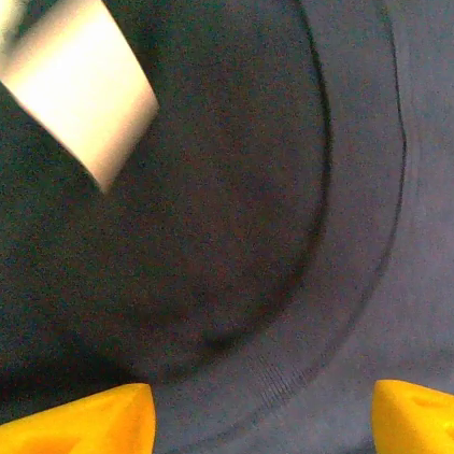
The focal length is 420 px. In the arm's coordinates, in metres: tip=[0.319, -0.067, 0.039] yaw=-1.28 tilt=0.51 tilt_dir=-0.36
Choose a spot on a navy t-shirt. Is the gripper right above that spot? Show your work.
Navy t-shirt: at (353, 203)
Going straight down, the gripper lands at: (233, 363)
Error right in the picture ≈ 0.038 m
Error up in the picture ≈ 0.045 m
Picture right, in the arm's axes = (cos(yaw), sin(yaw)) = (cos(-1.28), sin(-1.28)) = (0.287, -0.958)
Picture up, in the arm's axes = (-sin(yaw), cos(yaw)) = (0.958, 0.287)
Move = error right × picture right + error up × picture up = 0.038 × (0.287, -0.958) + 0.045 × (0.958, 0.287) = (0.054, -0.023) m
Goal = tip + move = (0.319, -0.067) + (0.054, -0.023) = (0.373, -0.090) m
Distance to move = √(0.054² + (-0.023)²) = 0.059 m
Lined up (within 0.02 m)? 0.059 ≥ 0.02, so no
